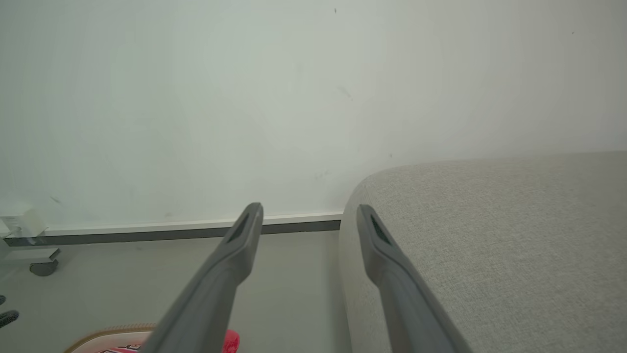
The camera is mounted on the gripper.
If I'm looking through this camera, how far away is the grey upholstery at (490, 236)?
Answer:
9.8 inches
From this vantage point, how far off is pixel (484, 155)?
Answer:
26.0 inches
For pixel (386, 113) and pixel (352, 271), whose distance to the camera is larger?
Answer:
pixel (386, 113)
